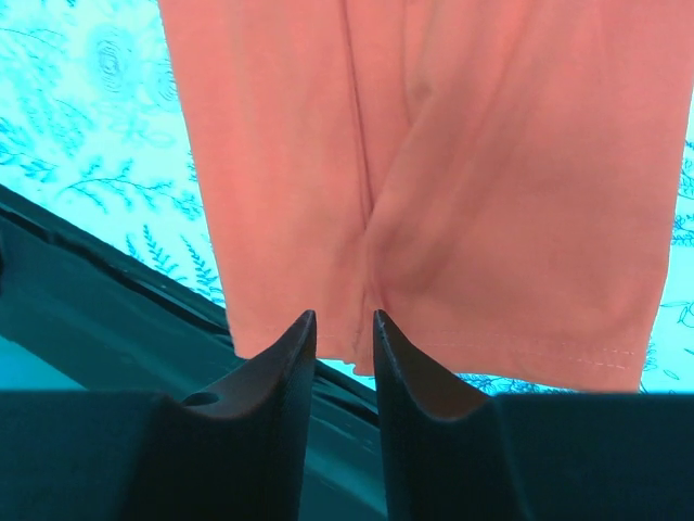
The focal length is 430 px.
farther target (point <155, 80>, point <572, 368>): point <155, 80>
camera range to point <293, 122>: 0.192 metres
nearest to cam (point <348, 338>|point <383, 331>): point <383, 331>
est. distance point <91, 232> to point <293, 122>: 0.184 metres
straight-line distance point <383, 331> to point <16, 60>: 0.297 metres
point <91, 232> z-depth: 0.289 metres
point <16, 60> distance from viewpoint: 0.263 metres
